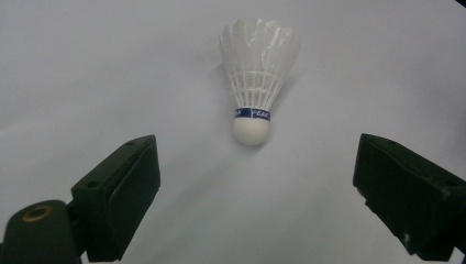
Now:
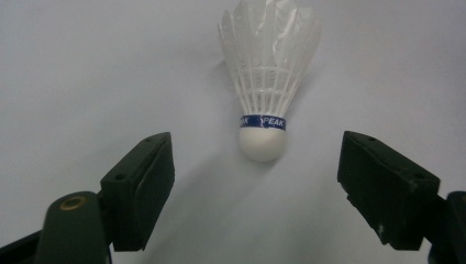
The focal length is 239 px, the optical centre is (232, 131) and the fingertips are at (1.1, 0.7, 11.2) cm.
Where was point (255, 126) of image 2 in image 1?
[246, 117]
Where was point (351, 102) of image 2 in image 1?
[325, 102]
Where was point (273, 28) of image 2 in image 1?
[262, 41]
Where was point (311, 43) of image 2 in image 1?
[291, 54]
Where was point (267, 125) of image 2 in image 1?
[255, 116]
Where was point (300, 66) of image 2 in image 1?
[282, 72]
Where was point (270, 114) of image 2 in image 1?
[258, 108]
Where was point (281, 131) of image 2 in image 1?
[267, 121]
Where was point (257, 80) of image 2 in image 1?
[249, 81]
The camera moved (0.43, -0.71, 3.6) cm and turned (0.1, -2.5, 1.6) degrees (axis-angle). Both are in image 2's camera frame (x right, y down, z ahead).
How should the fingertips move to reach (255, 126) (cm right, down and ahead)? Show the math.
Match in image 1: (246, 117)
Lens distortion: small
Corrected for the turn = (246, 117) rotated by (-0.1, 2.5, -1.6) degrees = (256, 117)
Shift in y = 117 − 126 = -9 px, too small to triangulate
Depth by eye ≈ 12.4 cm
Right of the camera = (x − centre x) × depth ÷ focal length = (255 − 232) × 12.4 ÷ 239 = 1.2 cm
Down from the camera = (y − centre y) × depth ÷ focal length = (126 − 131) × 12.4 ÷ 239 = -0.3 cm
Offset = (right, down, depth) − fingertips = (1.2, -0.3, 12.4) − (1.1, 0.7, 11.2) = (0.1, -1.0, 1.2) cm
Would closing now pinch that exact spot? maybe
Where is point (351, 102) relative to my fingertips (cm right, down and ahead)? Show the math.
Match in image 1: (325, 102)
Lens distortion: small
Corrected for the turn = (325, 102) rotated by (-0.1, 2.5, -1.6) degrees = (336, 99)
Shift in x = 336 − 351 = -15 px
Pixels from centre = 336 − 232 = 104 px
Depth = (focal length × move right − pixels from centre × move ahead) ÷ shift = (239 × 0.43 − 104 × 3.6) ÷ (-15) = (102.77 − 374.4) ÷ (-15) = -271.63 ÷ (-15) = 18.1 cm
Right of the camera = (x − centre x) × depth ÷ focal length = (351 − 232) × 18.1 ÷ 239 = 9.0 cm
Down from the camera = (y − centre y) × depth ÷ focal length = (102 − 131) × 18.1 ÷ 239 = -2.2 cm
Offset = (right, down, depth) − fingertips = (9.0, -2.2, 18.1) − (1.1, 0.7, 11.2) = (7.9, -2.9, 6.9) cm
Would closing now pinch that exact spot? no
